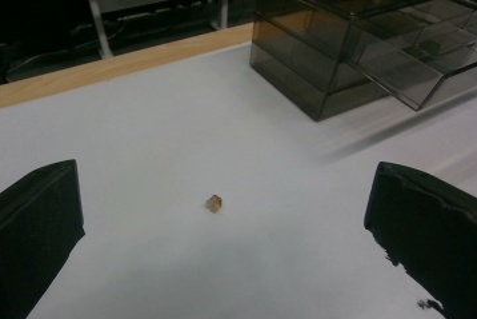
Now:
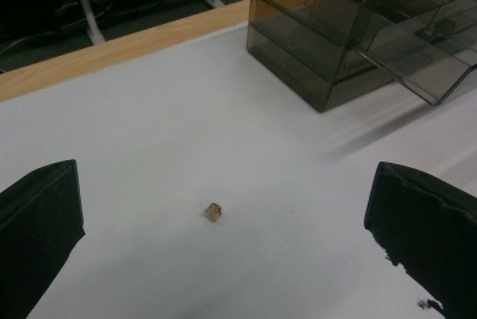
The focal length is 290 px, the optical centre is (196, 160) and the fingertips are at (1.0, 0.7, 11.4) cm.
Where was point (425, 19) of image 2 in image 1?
[410, 38]
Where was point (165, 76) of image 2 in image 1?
[173, 86]
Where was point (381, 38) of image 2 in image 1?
[370, 52]
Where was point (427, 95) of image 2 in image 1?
[409, 102]
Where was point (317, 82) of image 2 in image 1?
[314, 93]
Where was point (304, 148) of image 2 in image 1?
[300, 152]
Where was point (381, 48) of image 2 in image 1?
[371, 62]
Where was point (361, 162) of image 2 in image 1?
[353, 166]
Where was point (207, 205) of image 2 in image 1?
[208, 197]
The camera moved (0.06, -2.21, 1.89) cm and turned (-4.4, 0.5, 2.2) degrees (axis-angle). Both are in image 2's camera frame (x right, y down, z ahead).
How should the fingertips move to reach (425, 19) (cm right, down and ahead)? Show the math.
Match in image 1: (410, 38)
Lens distortion: small
With the camera's turn undone = (410, 38) rotated by (4.4, -0.5, -2.2) degrees = (409, 3)
Disparity in x = 409 - 425 = -16 px
Pixels from centre = 409 - 196 = 213 px
Depth = (focal length * move right - pixels from centre * move ahead) / disparity = (290 * 0.06 - 213 * 1.89) / (-16) = (17.4 - 402.57) / (-16) = -385.17 / (-16) = 24.1 cm
Right of the camera: about 19.3 cm
Down from the camera: about -11.8 cm
From the fingertips = (right, down, depth) - fingertips = (19.3, -11.8, 24.1) - (1.0, 0.7, 11.4) = (18.3, -12.5, 12.7) cm
Between the fingers? no
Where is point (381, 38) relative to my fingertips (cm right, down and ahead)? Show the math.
Match in image 1: (370, 52)
Lens distortion: small
With the camera's turn undone = (370, 52) rotated by (4.4, -0.5, -2.2) degrees = (367, 20)
Disparity in y = 20 - 38 = -18 px
Pixels from centre = 20 - 160 = -140 px
Depth = (focal length * move down - pixels from centre * move ahead) / disparity = (290 * (-2.21) - (-140) * 1.89) / (-18) = (-640.9 - (-264.6)) / (-18) = -376.3 / (-18) = 20.9 cm
Right of the camera: about 13.5 cm
Down from the camera: about -8.9 cm
From the fingertips = (right, down, depth) - fingertips = (13.5, -8.9, 20.9) - (1.0, 0.7, 11.4) = (12.5, -9.6, 9.5) cm
Between the fingers? no
